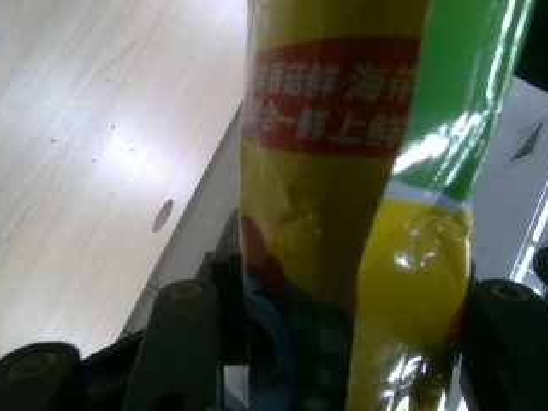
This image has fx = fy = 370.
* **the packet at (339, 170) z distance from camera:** 6 centimeters.
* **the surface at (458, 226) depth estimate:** 6 centimeters.
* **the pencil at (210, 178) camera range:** Not in view.
